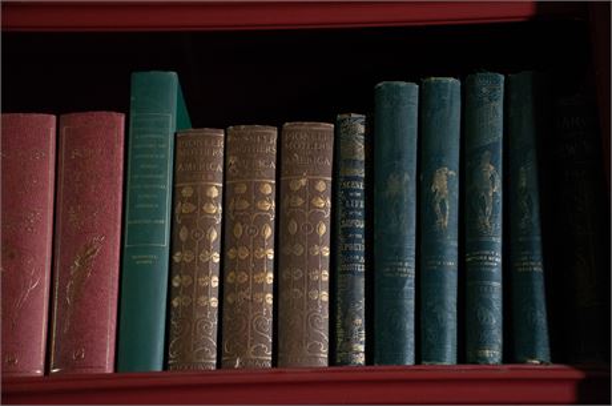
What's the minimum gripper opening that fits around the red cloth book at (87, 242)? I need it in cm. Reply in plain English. Around 6 centimeters across.
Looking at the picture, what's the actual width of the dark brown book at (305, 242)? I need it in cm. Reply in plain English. 4 centimeters or so.
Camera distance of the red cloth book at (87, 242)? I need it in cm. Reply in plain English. Approximately 142 centimeters.
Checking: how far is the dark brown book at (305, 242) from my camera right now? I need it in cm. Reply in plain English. Somewhere near 142 centimeters.
